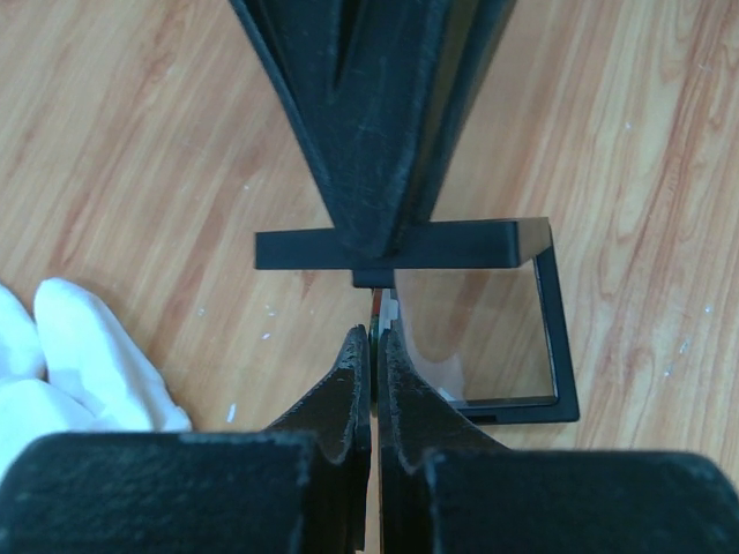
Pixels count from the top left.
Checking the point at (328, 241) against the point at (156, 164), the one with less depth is the point at (328, 241).
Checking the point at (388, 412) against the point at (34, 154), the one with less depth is the point at (388, 412).
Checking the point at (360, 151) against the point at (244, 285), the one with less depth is the point at (360, 151).
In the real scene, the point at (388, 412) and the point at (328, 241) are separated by 5 centimetres, point to point.
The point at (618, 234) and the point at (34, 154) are 35 centimetres apart.
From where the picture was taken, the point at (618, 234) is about 20 centimetres away.
